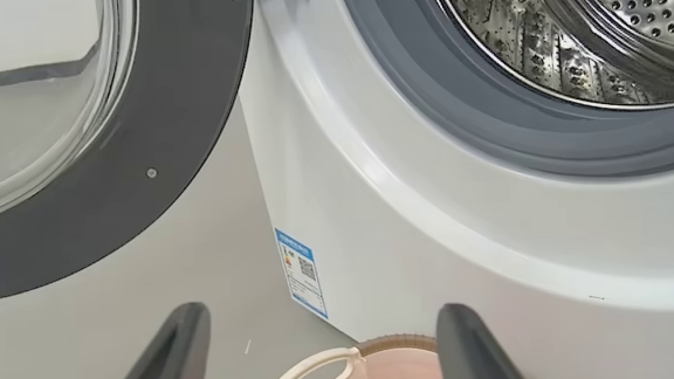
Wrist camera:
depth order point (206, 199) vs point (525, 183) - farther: point (206, 199)
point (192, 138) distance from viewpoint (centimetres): 48.1
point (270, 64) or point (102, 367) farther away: point (102, 367)
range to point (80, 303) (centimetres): 85.1
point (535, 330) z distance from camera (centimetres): 42.9
